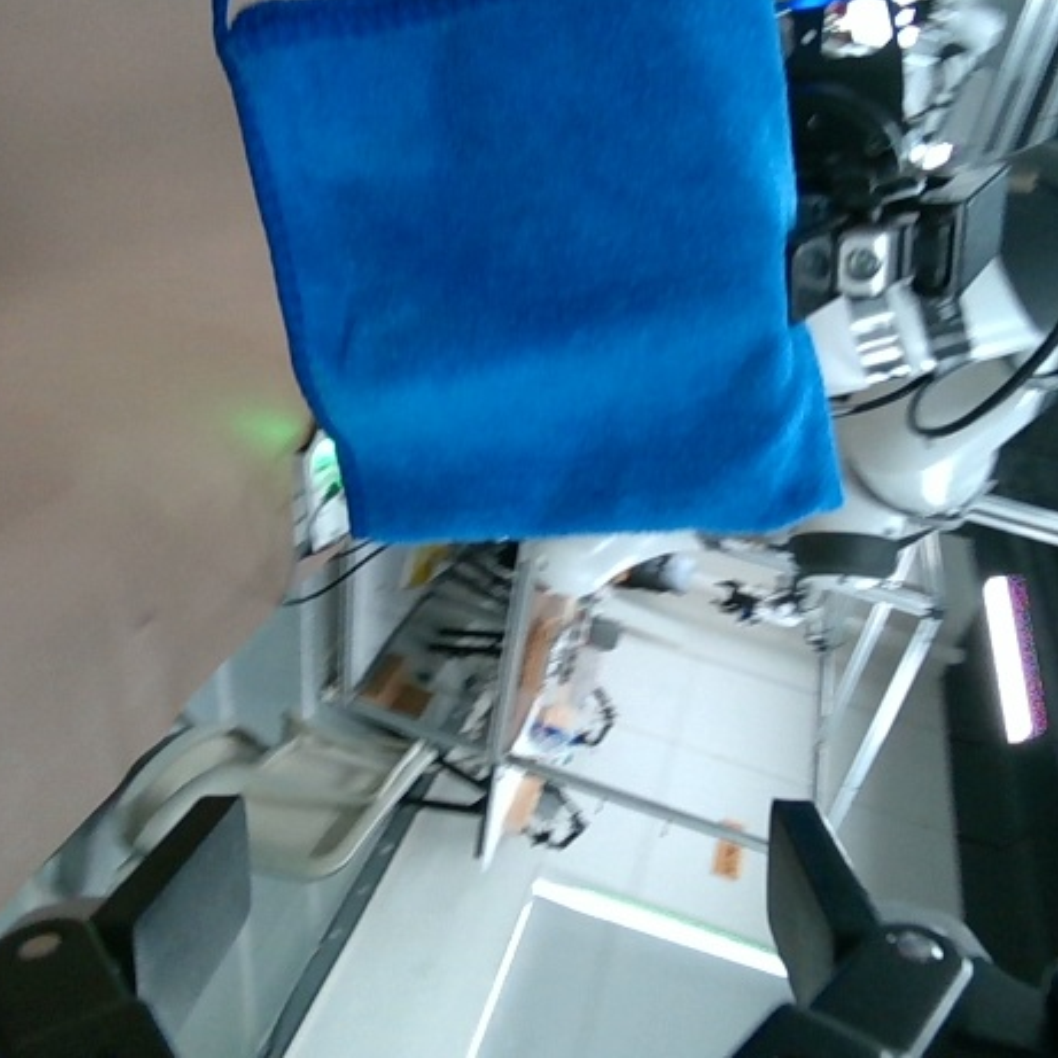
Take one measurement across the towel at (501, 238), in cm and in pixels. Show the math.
Real span ≈ 13.7 cm
Opposite edges: (273, 270), (794, 199)
Span in the image = √((794 − 273)² + (270 − 199)²) = 526 px
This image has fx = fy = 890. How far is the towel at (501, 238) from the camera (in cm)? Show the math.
Depth = focal length × real span ÷ span in the image = 890 × 13.7 ÷ 526 = 23.2 cm
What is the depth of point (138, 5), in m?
0.632
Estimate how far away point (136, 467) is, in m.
0.782
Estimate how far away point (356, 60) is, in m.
0.213
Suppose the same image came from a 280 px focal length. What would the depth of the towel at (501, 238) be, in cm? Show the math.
Depth = focal length × real span ÷ span in the image = 280 × 13.7 ÷ 526 = 7.3 cm
